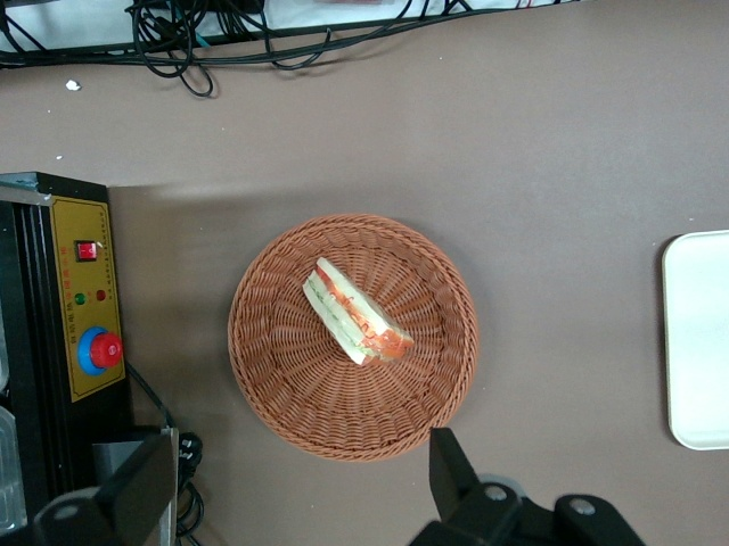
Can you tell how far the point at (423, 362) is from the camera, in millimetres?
Close to 547 mm.

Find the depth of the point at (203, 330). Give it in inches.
23.0 in from the camera.

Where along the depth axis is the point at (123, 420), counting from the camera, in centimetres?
I'd estimate 58.3 cm.

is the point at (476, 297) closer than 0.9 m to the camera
yes

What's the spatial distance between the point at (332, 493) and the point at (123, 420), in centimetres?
Somewhere around 29.4 cm.

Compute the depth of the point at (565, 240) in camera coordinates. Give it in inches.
About 21.1 in.

